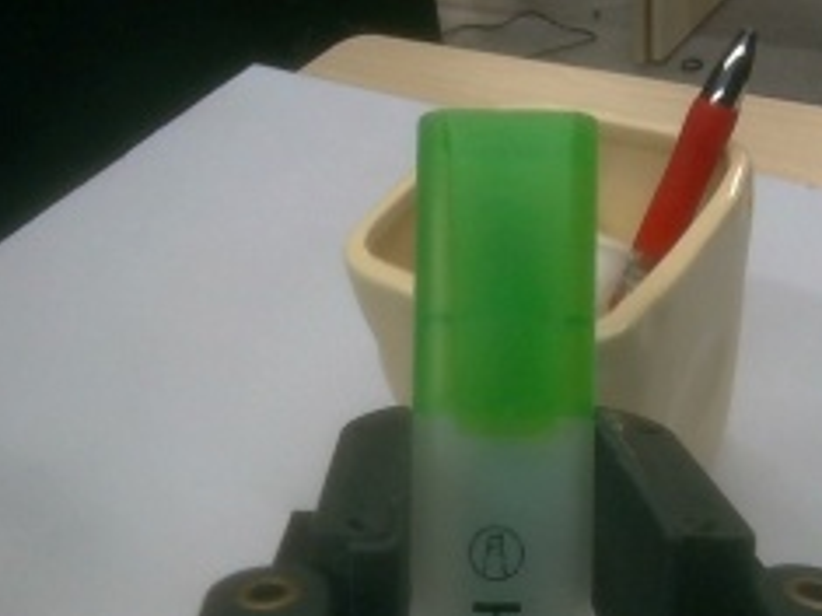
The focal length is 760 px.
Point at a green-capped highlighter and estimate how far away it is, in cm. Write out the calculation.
Pixel: (501, 435)
Endpoints: (414, 472), (589, 475)
Size in the image = sqrt((589 - 414)**2 + (475 - 472)**2) = 175 px
Actual size ~ 1.9 cm
Depth = focal length * actual size / size in the image = 760 * 1.9 / 175 = 8.3 cm
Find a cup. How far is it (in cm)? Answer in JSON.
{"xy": [683, 323], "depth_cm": 17.5}
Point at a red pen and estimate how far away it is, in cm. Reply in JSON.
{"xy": [694, 152], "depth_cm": 18.5}
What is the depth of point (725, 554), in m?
0.07
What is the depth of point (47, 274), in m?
0.43
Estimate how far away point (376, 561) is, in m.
0.07
